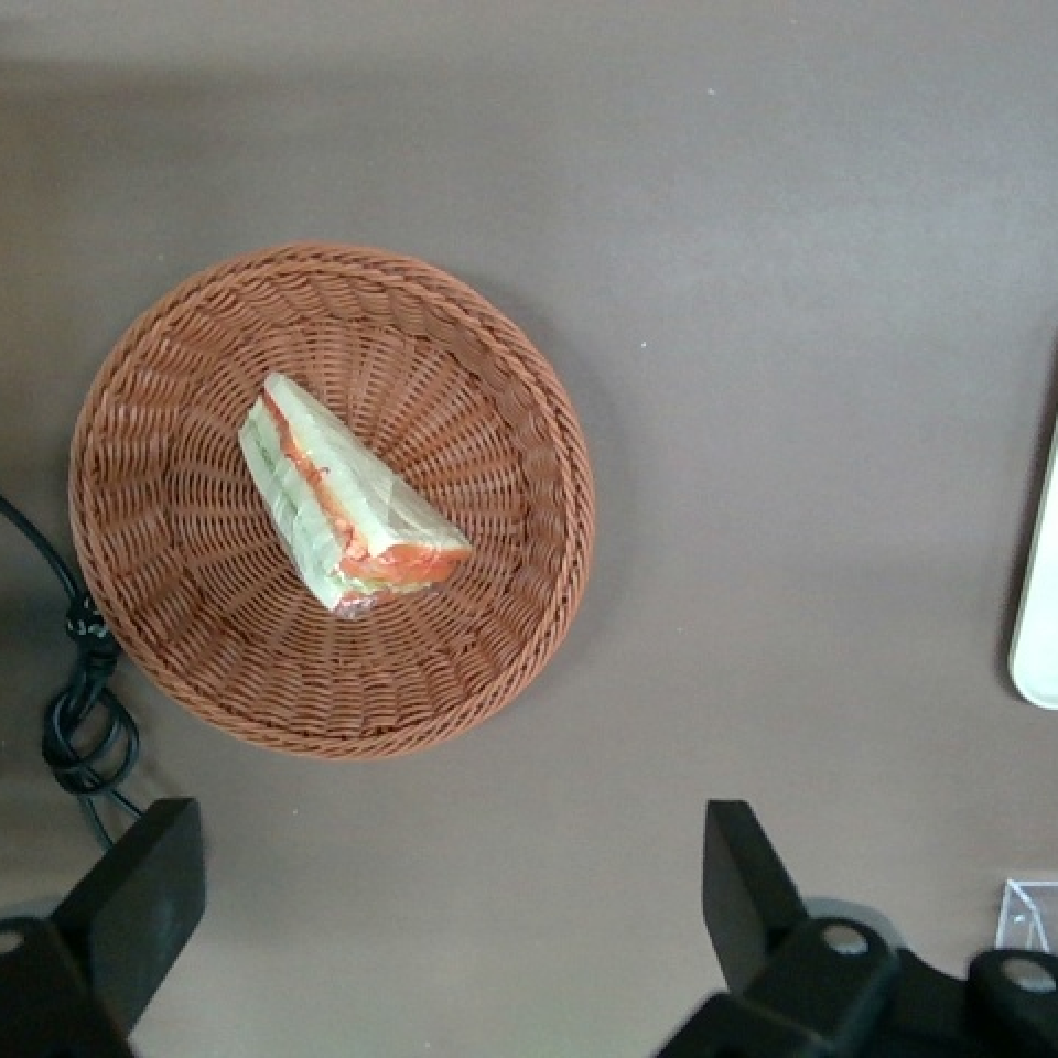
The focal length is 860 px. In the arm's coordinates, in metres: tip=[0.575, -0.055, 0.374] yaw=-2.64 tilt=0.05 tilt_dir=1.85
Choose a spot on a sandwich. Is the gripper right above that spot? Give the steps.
Sandwich: pixel (349, 499)
Going straight down, the gripper lands at: (507, 498)
Gap right in the picture: about -0.075 m
Gap up in the picture: about 0.016 m
Picture right, in the arm's axes = (cos(yaw), sin(yaw)) = (cos(-2.64), sin(-2.64)) = (-0.877, -0.481)
Picture up, in the arm's axes = (-sin(yaw), cos(yaw)) = (0.481, -0.877)
Move = gap right * picture right + gap up * picture up = -0.075 * (-0.877, -0.481) + 0.016 * (0.481, -0.877) = (0.073, 0.022) m
Target = tip + move = (0.575, -0.055) + (0.073, 0.022) = (0.648, -0.033) m
Distance to move = sqrt(0.073^2 + 0.022^2) = 0.076 m
Lined up (within 0.02 m)? 0.076 >= 0.02, so no
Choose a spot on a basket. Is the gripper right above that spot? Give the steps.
Basket: pixel (472, 660)
Going straight down, the gripper lands at: (507, 498)
Gap right in the picture: about -0.022 m
Gap up in the picture: about -0.097 m
Picture right, in the arm's axes = (cos(yaw), sin(yaw)) = (cos(-2.64), sin(-2.64)) = (-0.877, -0.481)
Picture up, in the arm's axes = (-sin(yaw), cos(yaw)) = (0.481, -0.877)
Move = gap right * picture right + gap up * picture up = -0.022 * (-0.877, -0.481) + (-0.097) * (0.481, -0.877) = (-0.027, 0.096) m
Target = tip + move = (0.575, -0.055) + (-0.027, 0.096) = (0.548, 0.041) m
Distance to move = sqrt((-0.027)^2 + 0.096^2) = 0.100 m
Lined up (within 0.02 m)? 0.100 >= 0.02, so no
